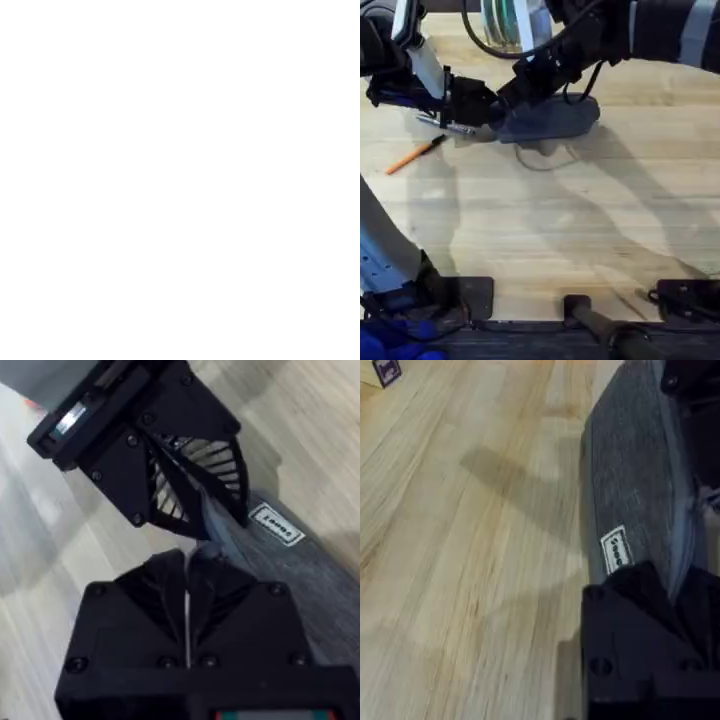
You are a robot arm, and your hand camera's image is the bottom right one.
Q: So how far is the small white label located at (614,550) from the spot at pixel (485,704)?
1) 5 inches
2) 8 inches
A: 1
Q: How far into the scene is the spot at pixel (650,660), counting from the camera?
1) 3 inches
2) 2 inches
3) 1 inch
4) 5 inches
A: 4
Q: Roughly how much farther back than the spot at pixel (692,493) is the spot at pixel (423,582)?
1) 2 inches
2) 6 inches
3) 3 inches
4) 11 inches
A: 3
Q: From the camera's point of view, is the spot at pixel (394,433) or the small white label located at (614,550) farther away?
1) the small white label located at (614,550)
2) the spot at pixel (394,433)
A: 2
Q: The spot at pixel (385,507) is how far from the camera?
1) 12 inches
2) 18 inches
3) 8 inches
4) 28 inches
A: 1
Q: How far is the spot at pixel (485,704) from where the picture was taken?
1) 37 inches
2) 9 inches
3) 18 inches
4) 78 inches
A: 2
